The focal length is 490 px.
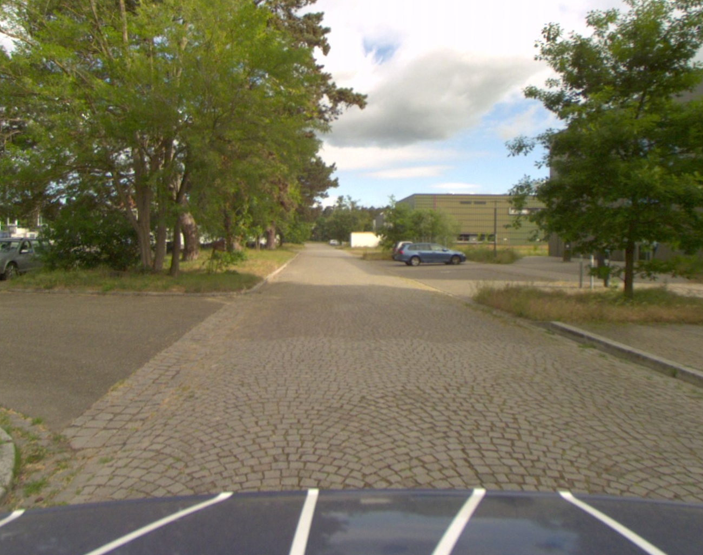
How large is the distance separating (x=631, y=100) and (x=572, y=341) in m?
5.87

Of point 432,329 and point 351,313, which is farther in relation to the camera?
point 351,313

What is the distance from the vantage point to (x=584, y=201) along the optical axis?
12.1 metres

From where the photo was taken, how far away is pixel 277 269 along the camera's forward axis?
2430cm

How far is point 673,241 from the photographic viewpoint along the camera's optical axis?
10.4m

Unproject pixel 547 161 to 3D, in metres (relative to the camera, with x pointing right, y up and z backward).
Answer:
(4.25, 2.58, -11.02)

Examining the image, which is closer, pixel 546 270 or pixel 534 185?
pixel 534 185

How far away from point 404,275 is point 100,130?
15.8 m

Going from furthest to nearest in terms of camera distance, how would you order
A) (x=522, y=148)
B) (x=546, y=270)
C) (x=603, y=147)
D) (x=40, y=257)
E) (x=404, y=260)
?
1. (x=404, y=260)
2. (x=546, y=270)
3. (x=40, y=257)
4. (x=522, y=148)
5. (x=603, y=147)

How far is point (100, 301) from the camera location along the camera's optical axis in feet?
41.4

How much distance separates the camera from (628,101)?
10.8 m

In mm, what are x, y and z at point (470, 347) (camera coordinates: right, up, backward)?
(1807, -1065, -7898)

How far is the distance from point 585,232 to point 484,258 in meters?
24.8

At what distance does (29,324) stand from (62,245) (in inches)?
297

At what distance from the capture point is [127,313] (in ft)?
34.3

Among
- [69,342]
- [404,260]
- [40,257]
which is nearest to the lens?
[69,342]

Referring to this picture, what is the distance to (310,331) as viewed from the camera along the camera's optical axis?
8831 millimetres

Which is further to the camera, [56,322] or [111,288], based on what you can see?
[111,288]

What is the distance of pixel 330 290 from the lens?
1596 cm

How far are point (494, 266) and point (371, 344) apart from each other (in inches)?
914

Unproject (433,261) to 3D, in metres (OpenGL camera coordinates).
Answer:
(5.10, 1.06, -31.92)

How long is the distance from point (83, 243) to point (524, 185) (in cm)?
1256

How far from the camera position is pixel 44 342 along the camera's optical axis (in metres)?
7.45
